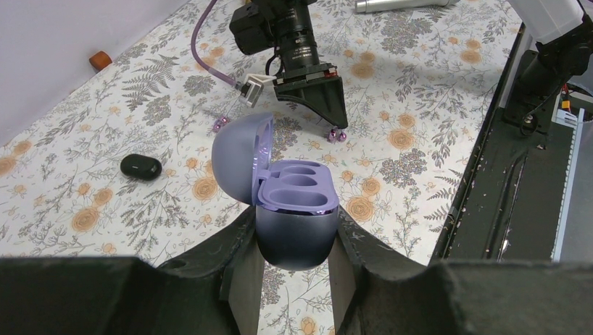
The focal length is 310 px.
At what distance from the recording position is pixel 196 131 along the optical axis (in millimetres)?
545

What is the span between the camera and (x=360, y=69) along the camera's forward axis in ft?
1.992

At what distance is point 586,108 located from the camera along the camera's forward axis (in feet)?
1.735

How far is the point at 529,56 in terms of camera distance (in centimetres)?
58.9

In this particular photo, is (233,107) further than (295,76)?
Yes

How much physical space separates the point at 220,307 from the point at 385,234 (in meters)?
0.398

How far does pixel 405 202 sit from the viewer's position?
456 millimetres

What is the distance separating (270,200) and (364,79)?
0.542 m

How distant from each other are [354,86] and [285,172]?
19.63 inches

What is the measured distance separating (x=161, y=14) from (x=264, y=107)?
1.301 feet

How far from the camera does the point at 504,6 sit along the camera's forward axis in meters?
0.690

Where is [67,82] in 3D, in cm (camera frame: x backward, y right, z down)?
(-61.6, -45.2, -16.9)

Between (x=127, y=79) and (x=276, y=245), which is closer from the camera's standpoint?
(x=276, y=245)

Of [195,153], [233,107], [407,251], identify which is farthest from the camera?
[233,107]

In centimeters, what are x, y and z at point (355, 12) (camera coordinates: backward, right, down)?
(-70.2, 13.4, -35.1)

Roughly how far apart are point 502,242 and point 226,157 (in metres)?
0.451

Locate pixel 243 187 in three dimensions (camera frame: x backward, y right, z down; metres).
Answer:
(-0.099, -0.017, 0.006)

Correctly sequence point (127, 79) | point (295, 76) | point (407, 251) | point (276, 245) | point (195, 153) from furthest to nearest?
point (127, 79)
point (195, 153)
point (295, 76)
point (407, 251)
point (276, 245)

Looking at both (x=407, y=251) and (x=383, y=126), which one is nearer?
(x=407, y=251)

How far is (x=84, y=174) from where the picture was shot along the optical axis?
20.12 inches

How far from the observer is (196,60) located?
0.622 meters

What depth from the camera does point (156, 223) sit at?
45.9 centimetres
